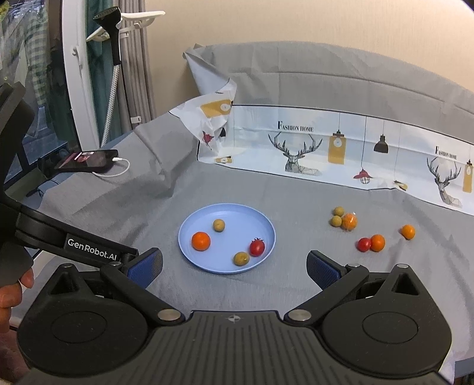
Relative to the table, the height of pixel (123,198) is ten centimetres.
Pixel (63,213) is fourteen centimetres above the table.
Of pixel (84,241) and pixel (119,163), pixel (119,163) is lower.
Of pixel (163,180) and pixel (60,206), pixel (60,206) is higher.
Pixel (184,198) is zero centimetres above the table.
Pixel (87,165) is seventeen centimetres above the table.
